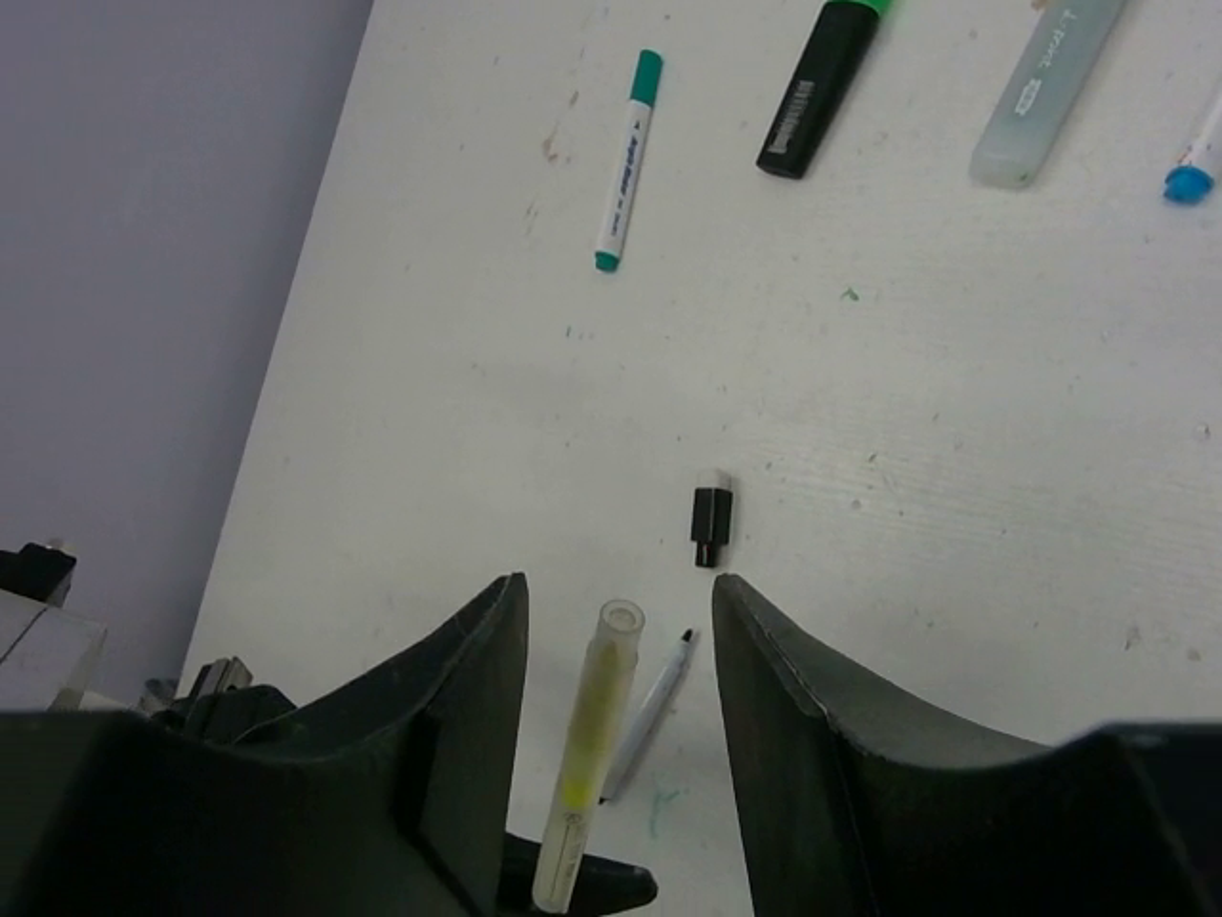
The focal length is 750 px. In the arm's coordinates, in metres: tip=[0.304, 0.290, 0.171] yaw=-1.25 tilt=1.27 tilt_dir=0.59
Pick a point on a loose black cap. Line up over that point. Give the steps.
Loose black cap: pixel (711, 526)
Going straight down, the gripper lands at: (910, 618)
Gap right in the picture ≈ -0.074 m
Gap up in the picture ≈ 0.041 m
Picture right, in the arm's axes = (cos(yaw), sin(yaw)) = (cos(-1.25), sin(-1.25)) = (0.315, -0.949)
Picture up, in the arm's axes = (-sin(yaw), cos(yaw)) = (0.949, 0.315)
Move = gap right × picture right + gap up × picture up = -0.074 × (0.315, -0.949) + 0.041 × (0.949, 0.315) = (0.016, 0.083) m
New position = tip + move = (0.304, 0.290) + (0.016, 0.083) = (0.320, 0.373) m
Length of the move = √(0.016² + 0.083²) = 0.085 m
Lined up before the move (within 0.02 m)? 0.085 ≥ 0.02, so no
